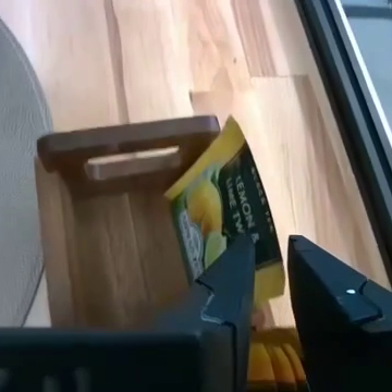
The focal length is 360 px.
The Euclidean distance from the gripper fingertips to the yellow tea sachet at (221, 207) is 3.5 cm.
